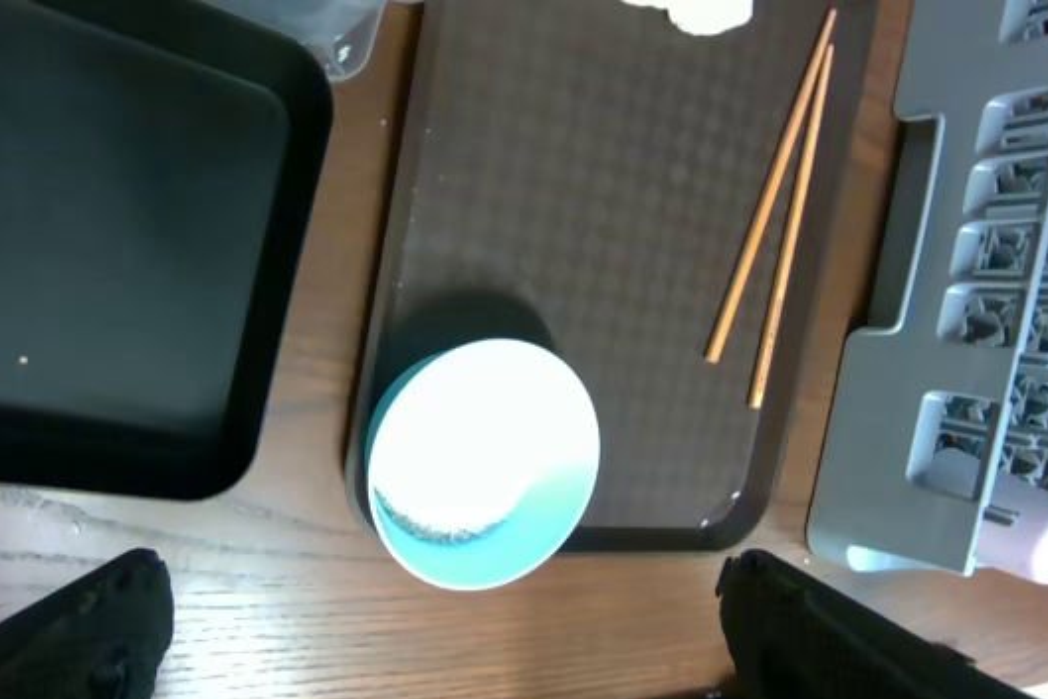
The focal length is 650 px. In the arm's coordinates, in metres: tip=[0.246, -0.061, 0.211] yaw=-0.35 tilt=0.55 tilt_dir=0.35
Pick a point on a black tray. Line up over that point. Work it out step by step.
Black tray: at (24, 236)
Spot straight below the gripper: (241, 381)
Offset right in the picture ≈ -0.080 m
Offset up in the picture ≈ 0.061 m
Picture right, in the arm's axes = (cos(yaw), sin(yaw)) = (cos(-0.35), sin(-0.35)) = (0.939, -0.343)
Picture up, in the arm's axes = (-sin(yaw), cos(yaw)) = (0.343, 0.939)
Move = offset right * picture right + offset up * picture up = -0.080 * (0.939, -0.343) + 0.061 * (0.343, 0.939) = (-0.054, 0.085) m
New position = tip + move = (0.246, -0.061) + (-0.054, 0.085) = (0.192, 0.024) m
Distance to move = sqrt((-0.054)^2 + 0.085^2) = 0.101 m
Lined up before the move (within 0.02 m)? 0.101 >= 0.02, so no
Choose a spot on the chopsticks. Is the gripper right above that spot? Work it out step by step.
Chopsticks: at (771, 199)
Spot straight below the gripper: (241, 381)
Offset right in the picture ≈ 0.325 m
Offset up in the picture ≈ 0.101 m
Picture right, in the arm's axes = (cos(yaw), sin(yaw)) = (cos(-0.35), sin(-0.35)) = (0.939, -0.343)
Picture up, in the arm's axes = (-sin(yaw), cos(yaw)) = (0.343, 0.939)
Move = offset right * picture right + offset up * picture up = 0.325 * (0.939, -0.343) + 0.101 * (0.343, 0.939) = (0.340, -0.017) m
New position = tip + move = (0.246, -0.061) + (0.340, -0.017) = (0.586, -0.078) m
Distance to move = sqrt(0.340^2 + (-0.017)^2) = 0.340 m
Lined up (within 0.02 m)? 0.340 >= 0.02, so no
